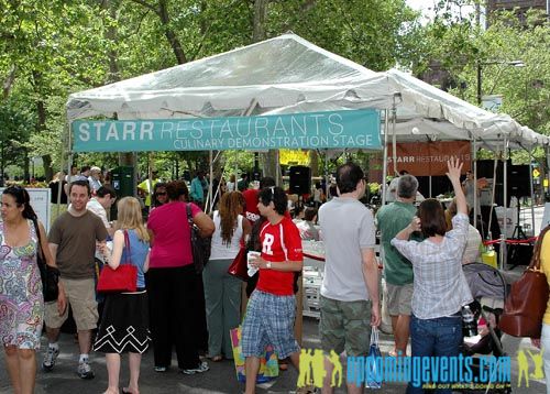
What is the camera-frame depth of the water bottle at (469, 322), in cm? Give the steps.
Edge pixels: (468, 304), (471, 336)
Real size across the line of sight: about 23.8 cm
Size in pixels = sqrt((471 - 468)^2 + (336 - 304)^2) = 32 px
Focal length: about 700 px
Depth = focal length * real size / size in pixels = 700 * 23.8 / 32 = 520.6 cm
